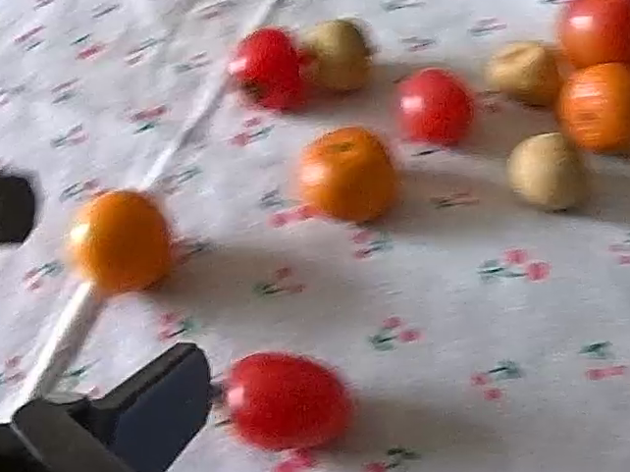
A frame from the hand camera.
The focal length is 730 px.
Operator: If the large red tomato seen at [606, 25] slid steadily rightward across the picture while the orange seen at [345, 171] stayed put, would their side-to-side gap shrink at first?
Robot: No.
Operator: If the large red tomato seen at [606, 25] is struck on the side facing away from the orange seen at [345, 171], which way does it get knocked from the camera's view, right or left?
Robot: Left.
